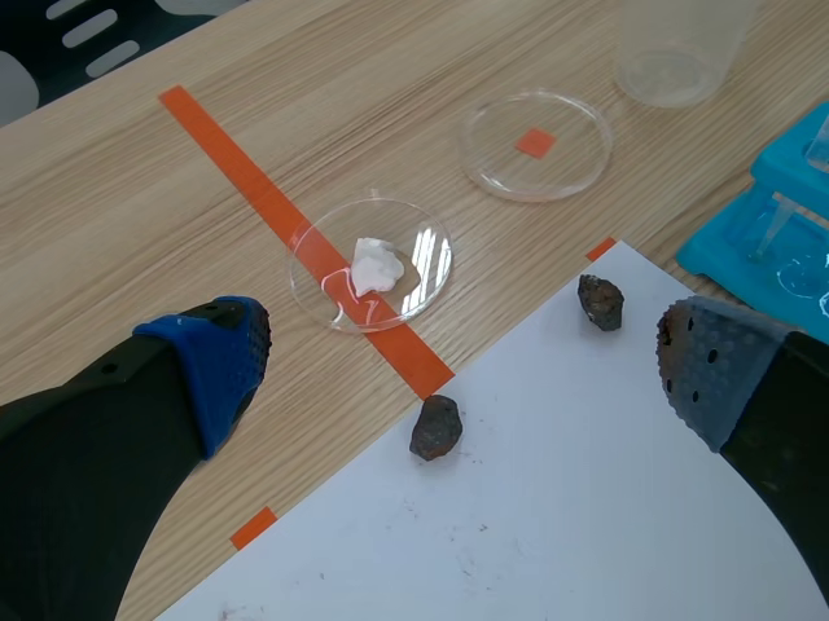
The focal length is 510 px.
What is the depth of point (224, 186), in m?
0.324
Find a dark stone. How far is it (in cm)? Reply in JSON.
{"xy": [438, 427], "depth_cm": 21.0}
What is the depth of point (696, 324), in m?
0.097
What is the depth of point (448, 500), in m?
0.214
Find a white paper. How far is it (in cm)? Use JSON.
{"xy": [577, 505], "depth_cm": 20.8}
